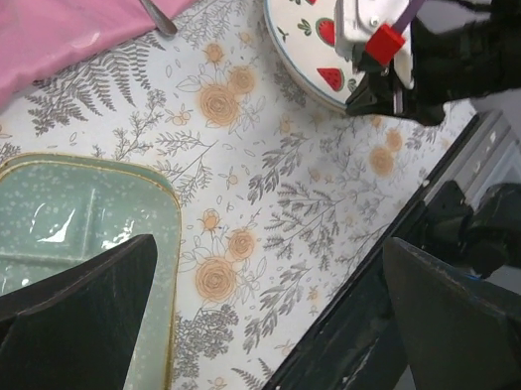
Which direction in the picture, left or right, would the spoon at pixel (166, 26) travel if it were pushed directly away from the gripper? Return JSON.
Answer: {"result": "left"}
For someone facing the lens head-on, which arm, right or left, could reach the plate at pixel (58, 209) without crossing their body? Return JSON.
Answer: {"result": "right"}
